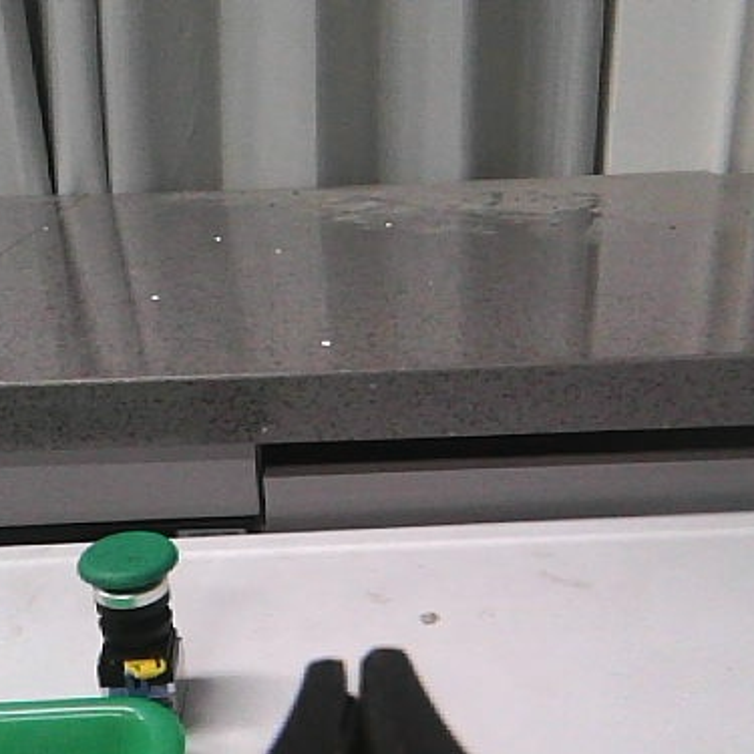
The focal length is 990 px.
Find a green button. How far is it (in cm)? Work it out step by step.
Pixel: (123, 561)
Opposite edges: (77, 569), (178, 554)
Span in pixels = √((178 - 77)² + (569 - 554)²) = 102 px
Actual span ≈ 3.9 cm
Distance = focal length × actual span / span in pixels = 990 × 3.9 / 102 = 37.9 cm
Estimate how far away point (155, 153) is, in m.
1.095
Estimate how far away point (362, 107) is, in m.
1.122
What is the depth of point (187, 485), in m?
0.552
